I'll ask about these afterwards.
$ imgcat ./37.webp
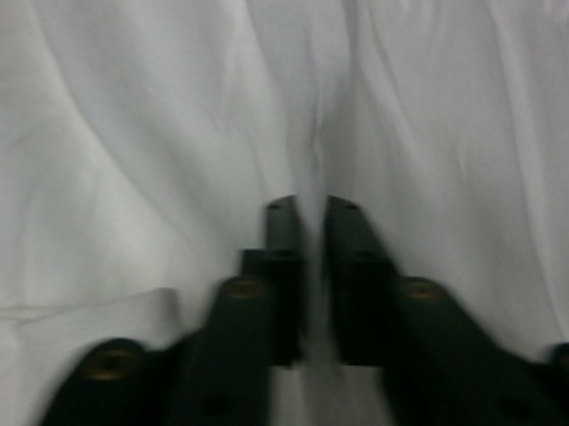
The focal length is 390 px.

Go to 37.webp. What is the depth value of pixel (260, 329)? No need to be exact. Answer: Measured from the camera, pixel (260, 329) is 6 centimeters away.
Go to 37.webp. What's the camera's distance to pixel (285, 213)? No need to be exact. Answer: In camera coordinates, pixel (285, 213) has a depth of 10 centimeters.
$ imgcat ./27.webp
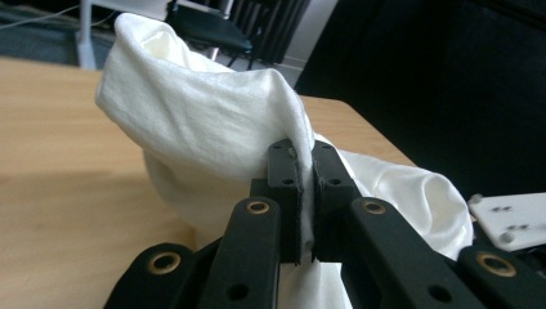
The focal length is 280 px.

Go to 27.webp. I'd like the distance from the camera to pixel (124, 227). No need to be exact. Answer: The camera is separated from pixel (124, 227) by 23 centimeters.
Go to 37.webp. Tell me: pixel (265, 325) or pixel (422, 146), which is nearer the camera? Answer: From the camera's viewpoint, the closer of pixel (265, 325) and pixel (422, 146) is pixel (265, 325).
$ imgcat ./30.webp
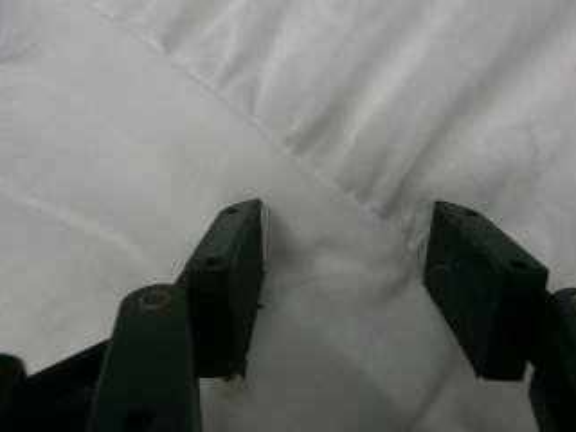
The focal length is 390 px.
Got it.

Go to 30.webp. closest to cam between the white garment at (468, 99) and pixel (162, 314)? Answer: Of the white garment at (468, 99) and pixel (162, 314), the one in front from the camera's view is pixel (162, 314).
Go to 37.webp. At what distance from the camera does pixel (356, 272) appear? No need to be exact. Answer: The camera depth at pixel (356, 272) is 8 centimeters.
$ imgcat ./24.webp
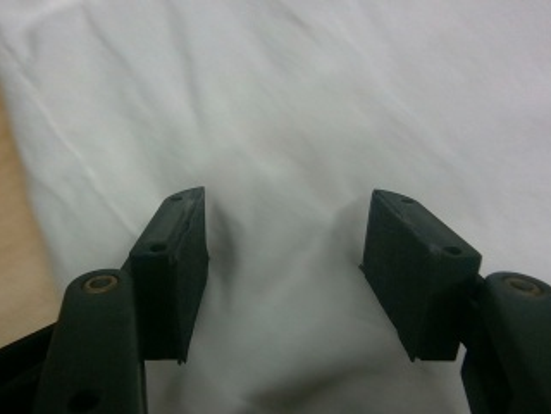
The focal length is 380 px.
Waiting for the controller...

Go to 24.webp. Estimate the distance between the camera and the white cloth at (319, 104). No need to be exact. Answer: From the lens, the white cloth at (319, 104) is about 15 centimeters away.
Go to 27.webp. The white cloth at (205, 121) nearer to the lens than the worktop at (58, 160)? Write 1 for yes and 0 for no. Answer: 1
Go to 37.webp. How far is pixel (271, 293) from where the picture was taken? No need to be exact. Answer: The camera is separated from pixel (271, 293) by 7 centimeters.
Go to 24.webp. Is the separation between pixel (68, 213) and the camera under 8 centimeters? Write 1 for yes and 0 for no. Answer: 0
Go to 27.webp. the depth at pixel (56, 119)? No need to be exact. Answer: The estimated depth of pixel (56, 119) from the camera is 29 centimeters.
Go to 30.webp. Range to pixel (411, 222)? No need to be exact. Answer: The distance between the camera and pixel (411, 222) comes out to 11 centimeters.
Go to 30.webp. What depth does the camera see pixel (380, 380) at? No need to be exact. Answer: Pixel (380, 380) is at a depth of 10 centimeters.
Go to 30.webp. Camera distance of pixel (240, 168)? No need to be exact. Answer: The range from the camera to pixel (240, 168) is 13 centimeters.
